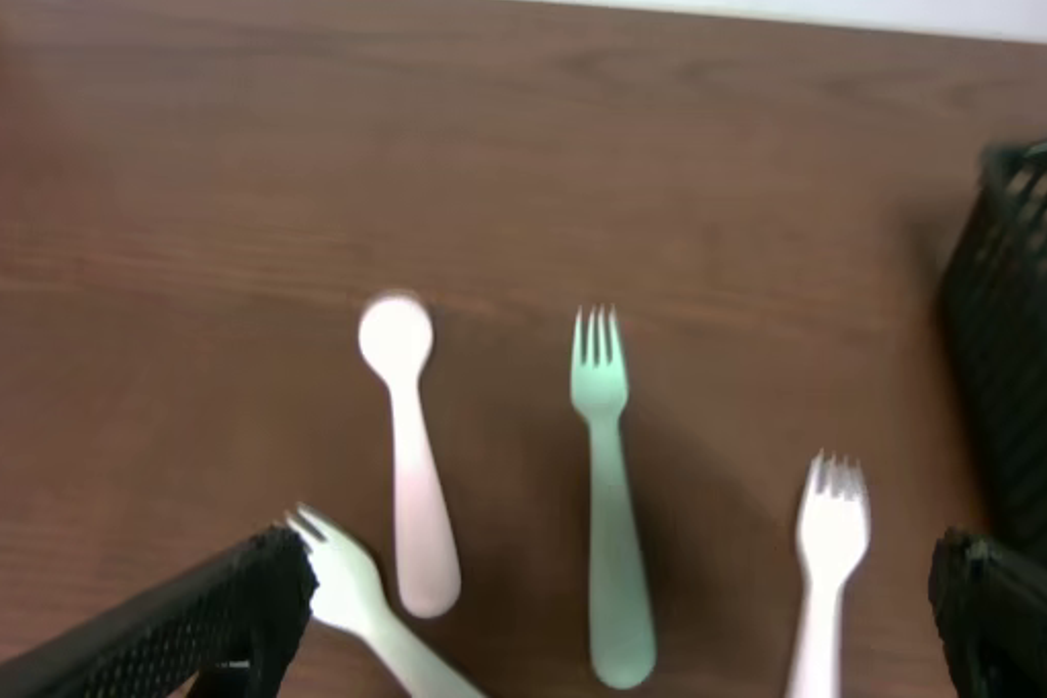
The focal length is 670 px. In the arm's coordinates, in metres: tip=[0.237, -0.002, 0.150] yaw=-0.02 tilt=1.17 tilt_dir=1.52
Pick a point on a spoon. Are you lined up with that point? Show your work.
Spoon: at (408, 471)
Going straight down, the gripper lands: below the picture
Offset right in the picture: about -0.072 m
Offset up in the picture: about 0.098 m
Picture right, in the arm's axes = (cos(yaw), sin(yaw)) = (cos(-0.02), sin(-0.02)) = (1.000, -0.020)
Picture up, in the arm's axes = (-sin(yaw), cos(yaw)) = (0.020, 1.000)
Move = offset right * picture right + offset up * picture up = -0.072 * (1.000, -0.020) + 0.098 * (0.020, 1.000) = (-0.070, 0.099) m
New position = tip + move = (0.237, -0.002) + (-0.070, 0.099) = (0.167, 0.097) m
Distance to move = sqrt((-0.070)^2 + 0.099^2) = 0.121 m
Lined up (within 0.02 m)? 0.121 >= 0.02, so no
